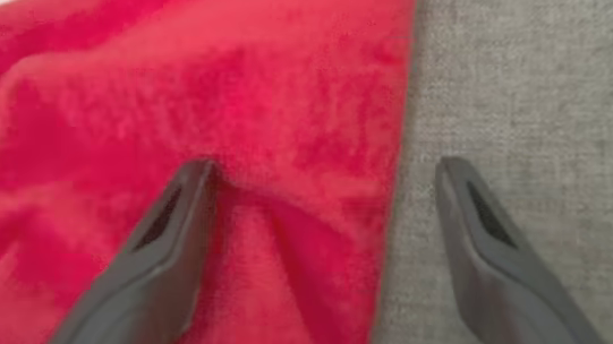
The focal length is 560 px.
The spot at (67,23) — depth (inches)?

4.5 inches

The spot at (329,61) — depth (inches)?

3.6 inches

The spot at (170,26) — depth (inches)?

4.2 inches

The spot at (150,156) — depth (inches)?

4.1 inches

